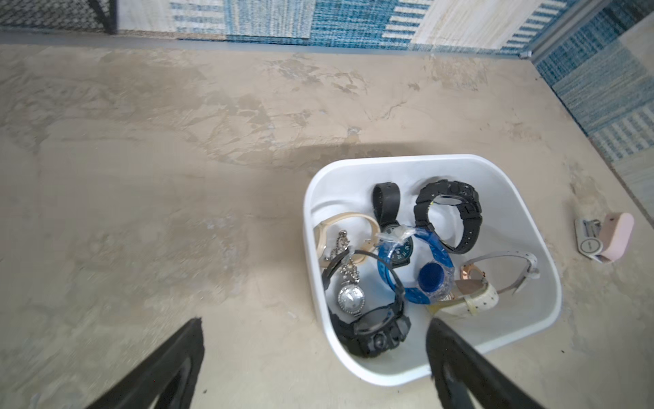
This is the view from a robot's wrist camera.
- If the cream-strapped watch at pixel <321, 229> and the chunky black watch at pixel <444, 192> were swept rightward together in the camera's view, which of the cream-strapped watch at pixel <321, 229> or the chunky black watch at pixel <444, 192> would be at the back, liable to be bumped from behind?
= the cream-strapped watch
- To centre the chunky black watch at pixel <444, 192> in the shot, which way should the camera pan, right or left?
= right
